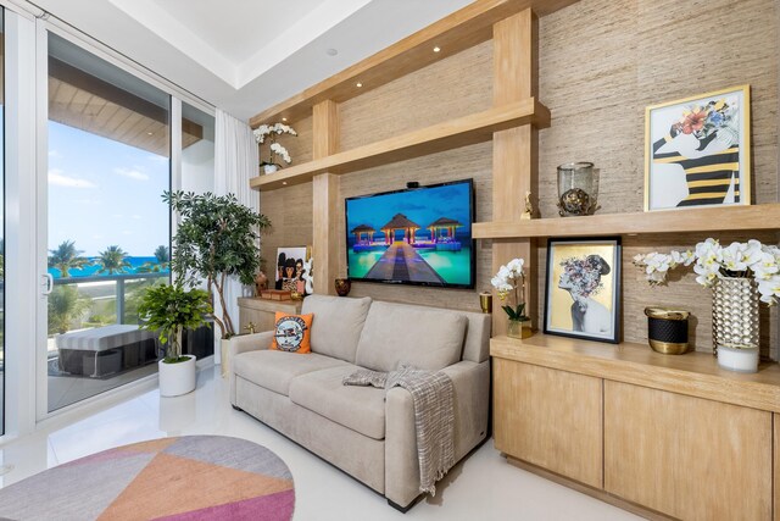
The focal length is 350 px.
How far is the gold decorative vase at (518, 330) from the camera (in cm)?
221.3
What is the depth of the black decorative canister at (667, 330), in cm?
184.8
